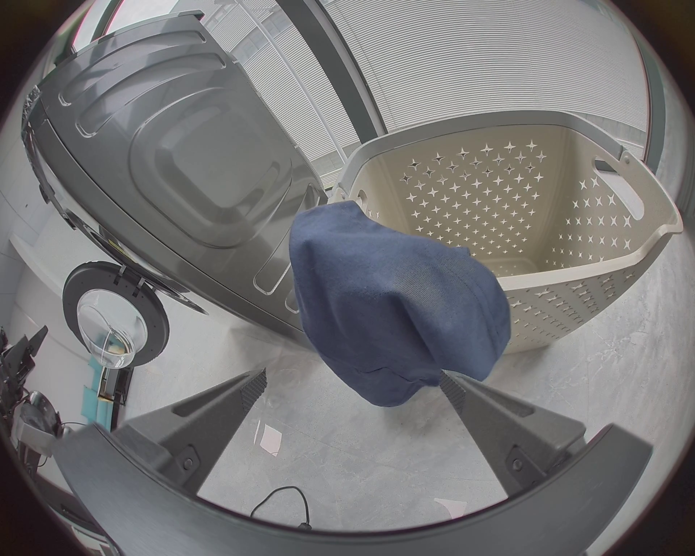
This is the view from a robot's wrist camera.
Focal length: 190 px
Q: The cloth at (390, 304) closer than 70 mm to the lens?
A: no
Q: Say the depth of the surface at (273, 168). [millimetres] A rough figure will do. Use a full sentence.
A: The surface at (273, 168) lies at roughly 330 mm from the camera.
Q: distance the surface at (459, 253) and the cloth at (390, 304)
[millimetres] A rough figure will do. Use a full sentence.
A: The real-world distance between the surface at (459, 253) and the cloth at (390, 304) is approximately 59 mm.
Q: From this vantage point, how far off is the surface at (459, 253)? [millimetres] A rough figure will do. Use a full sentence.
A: Along the camera's viewing axis, the surface at (459, 253) is 108 mm out.
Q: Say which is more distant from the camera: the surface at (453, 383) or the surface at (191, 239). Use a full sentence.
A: Between the surface at (453, 383) and the surface at (191, 239), the greater distance from the camera belongs to the surface at (191, 239).
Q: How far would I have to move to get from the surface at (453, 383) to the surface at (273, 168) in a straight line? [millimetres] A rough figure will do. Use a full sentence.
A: Measured in 3D, the distance from the surface at (453, 383) to the surface at (273, 168) is 424 mm.
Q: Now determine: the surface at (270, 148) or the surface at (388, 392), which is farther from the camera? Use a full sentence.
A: Of the surface at (270, 148) and the surface at (388, 392), the more remote from the camera is the surface at (270, 148).
